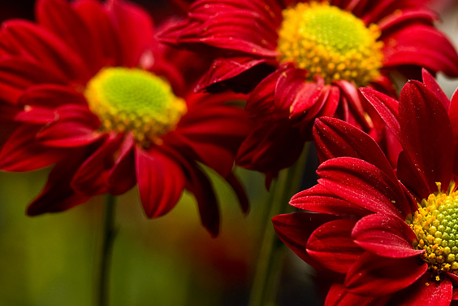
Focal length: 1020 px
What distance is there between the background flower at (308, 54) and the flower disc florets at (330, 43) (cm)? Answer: about 0.5 cm
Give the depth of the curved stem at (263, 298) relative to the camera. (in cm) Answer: about 18.6 cm
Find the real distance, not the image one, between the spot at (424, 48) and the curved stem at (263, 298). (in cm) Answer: about 5.4 cm
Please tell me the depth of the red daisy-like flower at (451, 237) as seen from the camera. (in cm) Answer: about 16.7 cm
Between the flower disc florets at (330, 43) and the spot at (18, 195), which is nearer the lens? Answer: the flower disc florets at (330, 43)
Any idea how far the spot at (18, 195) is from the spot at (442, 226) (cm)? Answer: about 12.1 cm
